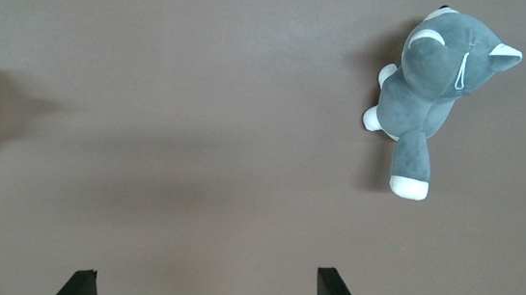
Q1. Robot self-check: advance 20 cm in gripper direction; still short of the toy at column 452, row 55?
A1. yes

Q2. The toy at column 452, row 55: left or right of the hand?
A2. right

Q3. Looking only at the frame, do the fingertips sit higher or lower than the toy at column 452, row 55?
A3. lower

